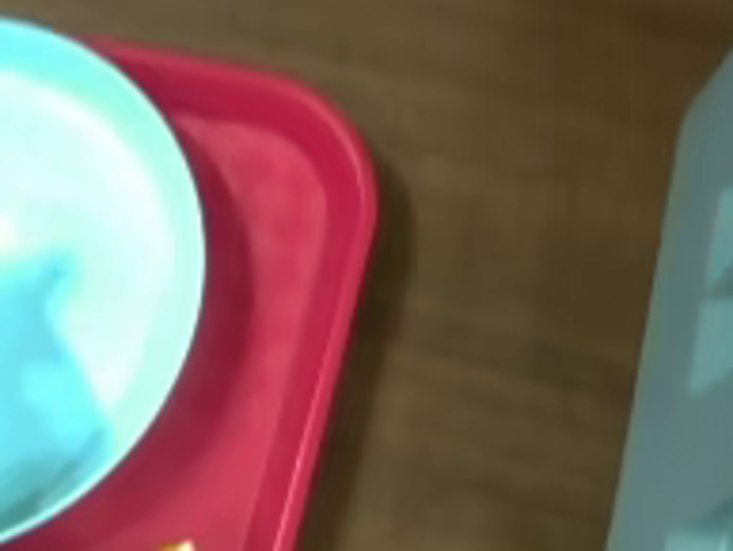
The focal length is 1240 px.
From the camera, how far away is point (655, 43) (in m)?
0.435

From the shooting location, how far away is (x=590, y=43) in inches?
17.10

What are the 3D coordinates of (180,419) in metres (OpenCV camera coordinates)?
(-0.058, 0.045, 0.376)

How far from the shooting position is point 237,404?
37.9cm

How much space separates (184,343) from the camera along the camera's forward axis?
0.364 meters

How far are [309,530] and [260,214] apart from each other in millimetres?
103

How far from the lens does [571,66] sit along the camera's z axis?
16.96 inches

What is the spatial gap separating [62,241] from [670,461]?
19.5 centimetres

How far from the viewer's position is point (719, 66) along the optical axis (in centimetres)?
39.4

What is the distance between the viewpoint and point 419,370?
0.389m

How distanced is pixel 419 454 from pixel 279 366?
0.165 ft

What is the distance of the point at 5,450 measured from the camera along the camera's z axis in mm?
367

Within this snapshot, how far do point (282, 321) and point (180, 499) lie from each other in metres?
0.065

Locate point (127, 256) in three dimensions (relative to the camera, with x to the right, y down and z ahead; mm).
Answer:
(-77, -6, 390)

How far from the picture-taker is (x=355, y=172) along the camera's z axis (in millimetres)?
393

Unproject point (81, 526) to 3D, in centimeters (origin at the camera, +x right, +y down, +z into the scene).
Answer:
(-8.7, 7.6, 36.3)

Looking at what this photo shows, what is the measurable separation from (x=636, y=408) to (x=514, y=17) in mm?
142

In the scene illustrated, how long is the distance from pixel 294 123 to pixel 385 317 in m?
0.070
